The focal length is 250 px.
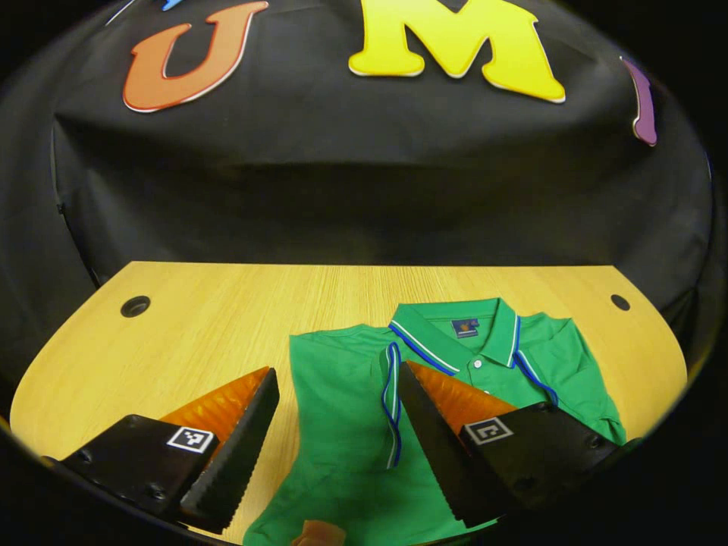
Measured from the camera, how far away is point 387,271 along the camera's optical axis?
36.1 centimetres

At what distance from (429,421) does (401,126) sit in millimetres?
317

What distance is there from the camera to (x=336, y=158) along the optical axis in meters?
0.27

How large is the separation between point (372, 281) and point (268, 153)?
244 mm

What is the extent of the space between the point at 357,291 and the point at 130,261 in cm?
51.3

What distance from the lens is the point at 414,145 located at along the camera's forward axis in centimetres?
26.0

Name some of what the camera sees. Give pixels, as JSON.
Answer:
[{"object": "green shirt", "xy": [346, 432]}, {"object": "wooden worktop", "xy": [218, 318]}]

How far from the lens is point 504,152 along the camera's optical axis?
0.847 feet

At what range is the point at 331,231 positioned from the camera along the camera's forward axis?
1.095ft

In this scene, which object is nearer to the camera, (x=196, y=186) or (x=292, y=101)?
(x=292, y=101)

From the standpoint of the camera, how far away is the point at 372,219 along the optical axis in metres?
0.33

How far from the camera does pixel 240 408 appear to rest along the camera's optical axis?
0.09m

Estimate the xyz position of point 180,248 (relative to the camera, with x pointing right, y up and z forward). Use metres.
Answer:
(-0.333, 0.054, 0.348)

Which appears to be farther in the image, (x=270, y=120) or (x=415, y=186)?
(x=415, y=186)

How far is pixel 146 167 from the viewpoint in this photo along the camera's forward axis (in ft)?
0.80

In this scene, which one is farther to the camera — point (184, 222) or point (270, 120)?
point (184, 222)

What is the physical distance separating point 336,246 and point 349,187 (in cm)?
9.9

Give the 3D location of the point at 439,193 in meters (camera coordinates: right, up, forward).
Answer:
(0.105, 0.122, 0.305)
